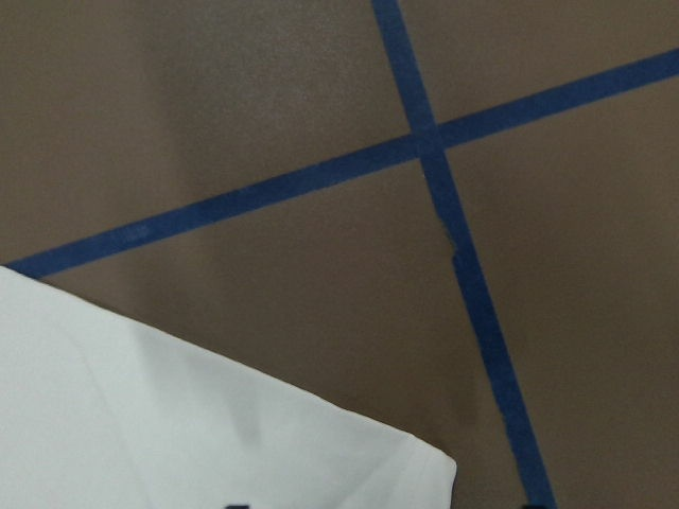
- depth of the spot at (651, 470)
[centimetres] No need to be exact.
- 18 centimetres
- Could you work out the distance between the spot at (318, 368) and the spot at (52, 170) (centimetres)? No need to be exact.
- 14 centimetres
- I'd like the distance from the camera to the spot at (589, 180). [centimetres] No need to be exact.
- 19 centimetres
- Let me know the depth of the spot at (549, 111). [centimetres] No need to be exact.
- 19 centimetres
